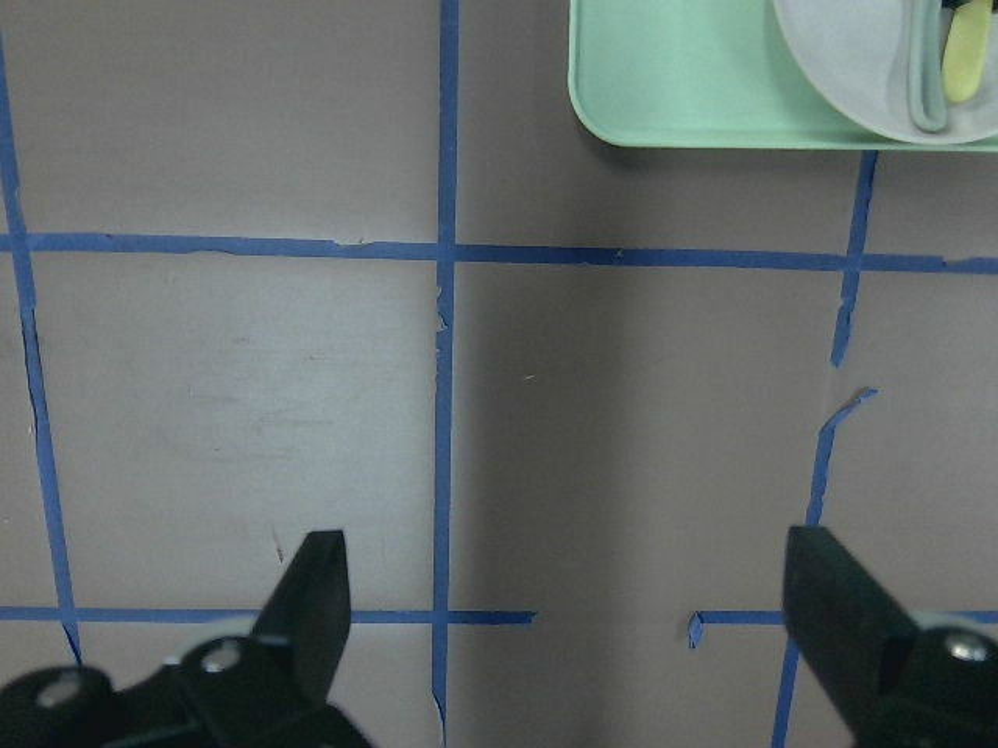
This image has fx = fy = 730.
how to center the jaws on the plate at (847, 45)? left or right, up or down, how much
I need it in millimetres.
163 mm to the right and 162 mm up
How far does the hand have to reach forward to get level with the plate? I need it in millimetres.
275 mm
